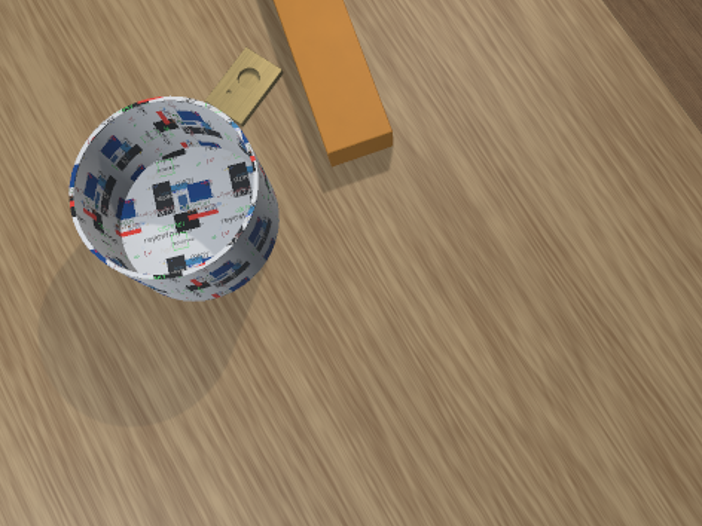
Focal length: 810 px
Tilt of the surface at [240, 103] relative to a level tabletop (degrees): 0
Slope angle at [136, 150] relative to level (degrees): 90
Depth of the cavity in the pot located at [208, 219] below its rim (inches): 4.3
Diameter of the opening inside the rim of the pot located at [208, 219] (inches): 5.8
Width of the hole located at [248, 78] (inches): 0.9
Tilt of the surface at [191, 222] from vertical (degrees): 90
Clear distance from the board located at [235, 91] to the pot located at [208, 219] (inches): 1.0
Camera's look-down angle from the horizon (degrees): 78
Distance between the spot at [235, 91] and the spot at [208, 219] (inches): 5.1
